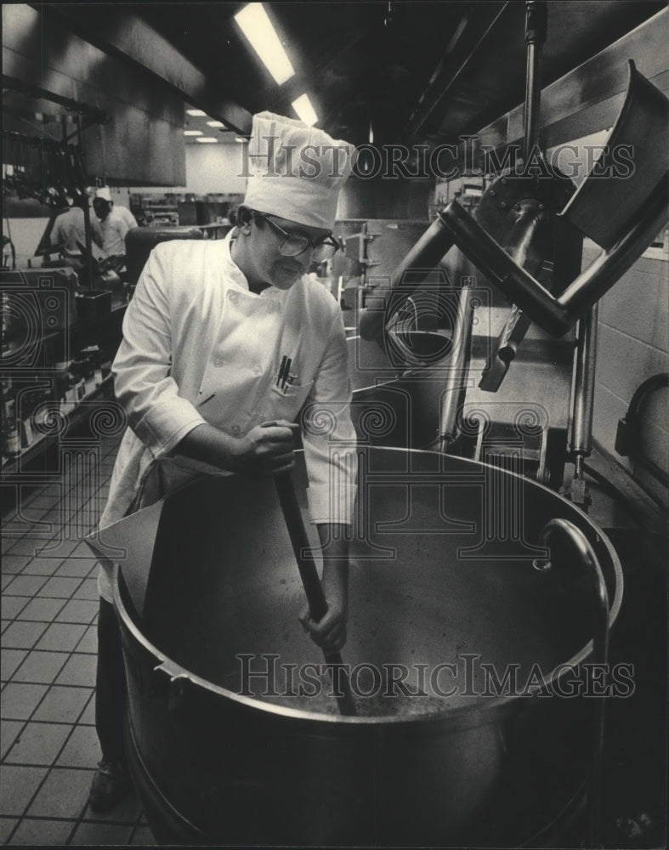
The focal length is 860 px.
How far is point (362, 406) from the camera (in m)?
2.87
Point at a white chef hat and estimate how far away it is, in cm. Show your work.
Location: (296, 170)
Edge pixels: (255, 115), (333, 223)
Size in the image = √((333 - 255)² + (223 - 115)²) = 133 px
Physical size ≈ 30.3 cm
Distance = focal length · physical size / size in the image = 860 · 30.3 / 133 = 195.9 cm
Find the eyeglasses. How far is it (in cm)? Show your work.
Location: (302, 242)
Edge pixels: (253, 217), (333, 255)
Size in the image = √((333 - 253)² + (255 - 217)²) = 89 px
Physical size ≈ 19.9 cm
Distance = focal length · physical size / size in the image = 860 · 19.9 / 89 = 192.3 cm
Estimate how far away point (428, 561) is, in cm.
245.9
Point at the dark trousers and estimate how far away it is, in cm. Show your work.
Location: (110, 687)
Edge pixels: (107, 602), (112, 760)
Size in the image = √((112 - 107)² + (760 - 602)²) = 158 px
Physical size ≈ 43.4 cm
Distance = focal length · physical size / size in the image = 860 · 43.4 / 158 = 236.2 cm
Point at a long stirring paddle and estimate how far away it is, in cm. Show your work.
Location: (311, 582)
Edge pixels: (265, 424), (349, 715)
Size in the image = √((349 - 265)² + (715 - 424)²) = 303 px
Physical size ≈ 63.2 cm
Distance = focal length · physical size / size in the image = 860 · 63.2 / 303 = 179.4 cm
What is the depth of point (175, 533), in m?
2.12
